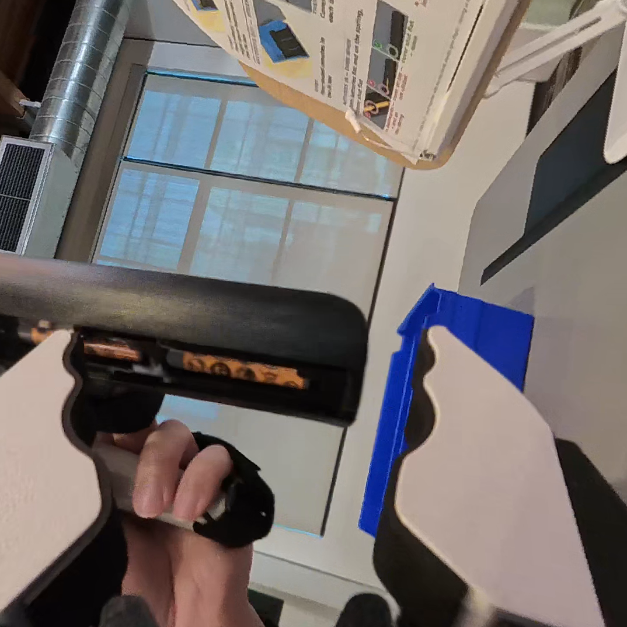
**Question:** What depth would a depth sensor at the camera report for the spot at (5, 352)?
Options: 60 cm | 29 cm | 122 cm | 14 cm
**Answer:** 14 cm

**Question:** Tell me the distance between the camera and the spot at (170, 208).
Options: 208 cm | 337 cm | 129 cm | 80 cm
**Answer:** 337 cm

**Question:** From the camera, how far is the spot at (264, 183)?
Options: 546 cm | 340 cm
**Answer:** 340 cm

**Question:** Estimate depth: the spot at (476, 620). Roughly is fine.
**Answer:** 6 cm

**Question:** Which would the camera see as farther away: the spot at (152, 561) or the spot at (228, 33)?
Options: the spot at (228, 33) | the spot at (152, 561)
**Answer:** the spot at (228, 33)

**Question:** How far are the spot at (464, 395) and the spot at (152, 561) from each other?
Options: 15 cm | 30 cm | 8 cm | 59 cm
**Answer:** 15 cm

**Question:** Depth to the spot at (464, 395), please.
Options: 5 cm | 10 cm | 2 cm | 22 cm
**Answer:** 10 cm

